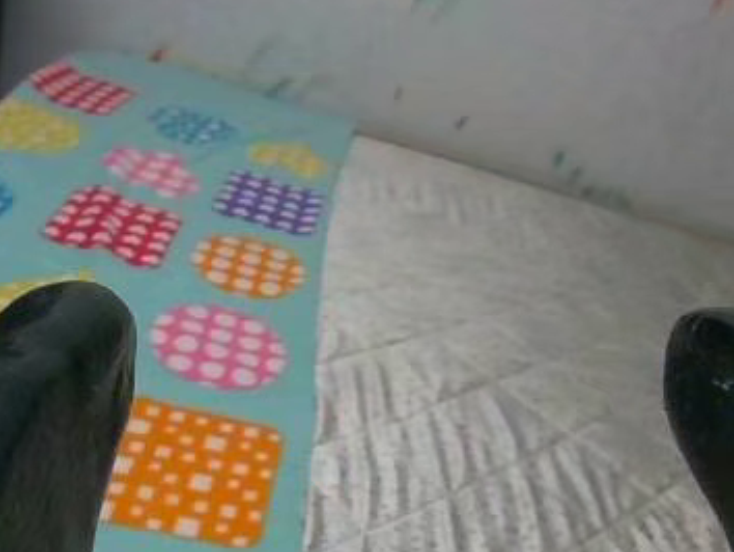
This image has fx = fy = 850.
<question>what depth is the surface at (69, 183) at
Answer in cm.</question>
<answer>93.9 cm.</answer>
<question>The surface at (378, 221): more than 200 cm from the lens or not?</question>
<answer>No.</answer>
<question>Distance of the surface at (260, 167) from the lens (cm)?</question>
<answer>113.4 cm.</answer>
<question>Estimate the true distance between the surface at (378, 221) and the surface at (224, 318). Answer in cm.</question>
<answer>35.6 cm.</answer>
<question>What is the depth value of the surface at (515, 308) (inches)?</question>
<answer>40.1 in.</answer>
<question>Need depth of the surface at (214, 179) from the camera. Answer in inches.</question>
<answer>41.7 in.</answer>
